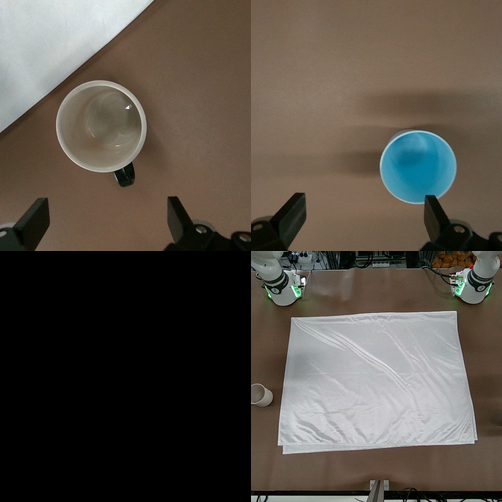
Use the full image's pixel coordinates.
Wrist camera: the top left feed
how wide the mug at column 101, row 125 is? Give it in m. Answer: 0.096 m
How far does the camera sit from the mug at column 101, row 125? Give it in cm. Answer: 29.3 cm
